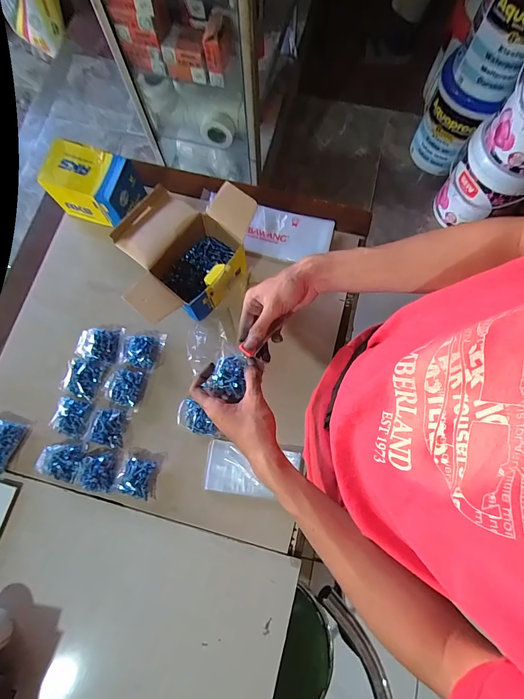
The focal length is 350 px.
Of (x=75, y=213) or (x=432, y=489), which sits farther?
(x=75, y=213)

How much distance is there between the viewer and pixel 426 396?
27.8 centimetres

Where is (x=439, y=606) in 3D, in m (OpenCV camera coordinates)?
(0.152, 0.220, 0.298)

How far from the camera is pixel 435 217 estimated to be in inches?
61.28

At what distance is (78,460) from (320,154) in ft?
5.587

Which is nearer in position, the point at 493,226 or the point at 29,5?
the point at 493,226

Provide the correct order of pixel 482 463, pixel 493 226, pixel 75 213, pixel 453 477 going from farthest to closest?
pixel 75 213, pixel 493 226, pixel 453 477, pixel 482 463

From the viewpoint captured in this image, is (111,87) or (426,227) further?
(111,87)

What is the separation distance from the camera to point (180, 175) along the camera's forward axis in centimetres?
75.9

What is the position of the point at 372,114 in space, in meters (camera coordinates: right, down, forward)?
(0.529, -1.123, 1.667)

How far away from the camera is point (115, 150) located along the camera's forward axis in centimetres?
176.1

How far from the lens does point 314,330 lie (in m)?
0.644

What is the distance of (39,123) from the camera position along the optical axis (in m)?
1.676

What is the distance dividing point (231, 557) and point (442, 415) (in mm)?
460

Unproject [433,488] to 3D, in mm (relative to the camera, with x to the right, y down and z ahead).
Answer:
(127, 103, 258)

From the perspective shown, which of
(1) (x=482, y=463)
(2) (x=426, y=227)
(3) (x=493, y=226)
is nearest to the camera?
(1) (x=482, y=463)

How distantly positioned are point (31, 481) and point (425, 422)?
24.59 inches

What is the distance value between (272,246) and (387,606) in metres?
0.587

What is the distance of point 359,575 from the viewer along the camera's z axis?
321mm

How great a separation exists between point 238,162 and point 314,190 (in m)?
0.625

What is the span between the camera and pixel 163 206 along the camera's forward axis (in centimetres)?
61.4

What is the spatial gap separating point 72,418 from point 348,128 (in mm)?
1759

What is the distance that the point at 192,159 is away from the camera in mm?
1347
